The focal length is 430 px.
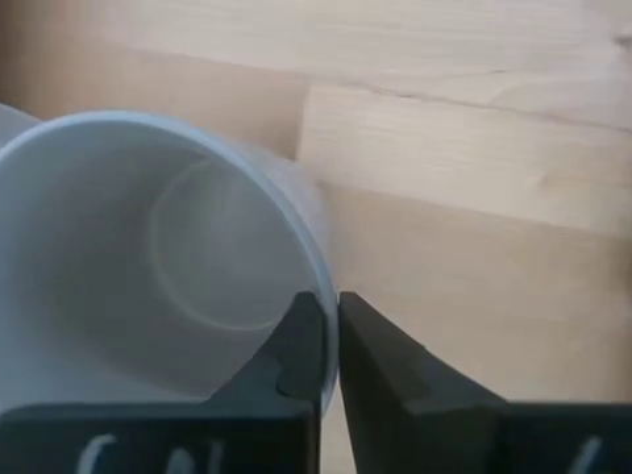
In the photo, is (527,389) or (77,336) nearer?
(77,336)

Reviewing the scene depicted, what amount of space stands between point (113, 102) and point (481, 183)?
18.2cm

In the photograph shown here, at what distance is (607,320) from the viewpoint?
0.210 m

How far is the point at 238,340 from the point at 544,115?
166 millimetres

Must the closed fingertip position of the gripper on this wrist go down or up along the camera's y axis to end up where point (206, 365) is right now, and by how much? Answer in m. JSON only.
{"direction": "down", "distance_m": 0.027}

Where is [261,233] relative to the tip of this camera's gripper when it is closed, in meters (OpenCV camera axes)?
(-0.027, -0.020, 0.057)

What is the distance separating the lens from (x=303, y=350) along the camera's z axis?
0.231ft

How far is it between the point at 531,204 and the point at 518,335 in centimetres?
6.4

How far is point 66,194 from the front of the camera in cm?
12.2

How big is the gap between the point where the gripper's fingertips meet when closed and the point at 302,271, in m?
0.057

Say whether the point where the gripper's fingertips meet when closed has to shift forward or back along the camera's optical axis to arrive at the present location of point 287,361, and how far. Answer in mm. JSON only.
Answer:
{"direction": "back", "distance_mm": 43}

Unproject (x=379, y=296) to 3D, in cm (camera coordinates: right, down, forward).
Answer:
(3.1, 3.0, 21.6)

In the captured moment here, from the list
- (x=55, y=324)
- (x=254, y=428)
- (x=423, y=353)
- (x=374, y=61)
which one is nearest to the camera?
(x=254, y=428)

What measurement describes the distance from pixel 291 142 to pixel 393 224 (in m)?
0.062

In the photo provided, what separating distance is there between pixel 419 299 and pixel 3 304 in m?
0.170

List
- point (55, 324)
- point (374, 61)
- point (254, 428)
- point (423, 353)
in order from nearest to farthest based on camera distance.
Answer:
point (254, 428) < point (423, 353) < point (55, 324) < point (374, 61)

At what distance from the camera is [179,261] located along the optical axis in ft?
0.541

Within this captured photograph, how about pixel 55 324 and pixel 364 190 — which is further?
pixel 364 190

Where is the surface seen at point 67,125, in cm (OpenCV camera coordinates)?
(-5.7, -2.6, 9.6)

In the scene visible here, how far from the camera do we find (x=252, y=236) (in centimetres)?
16.6

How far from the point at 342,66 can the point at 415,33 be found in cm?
3.5

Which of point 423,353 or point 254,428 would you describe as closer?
point 254,428

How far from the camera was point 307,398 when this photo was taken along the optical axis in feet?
0.187

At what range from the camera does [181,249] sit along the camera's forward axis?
0.164 m

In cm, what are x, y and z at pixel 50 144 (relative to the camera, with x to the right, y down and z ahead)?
(-6.5, -2.3, 10.2)

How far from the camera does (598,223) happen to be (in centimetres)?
20.3

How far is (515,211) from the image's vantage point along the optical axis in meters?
0.205
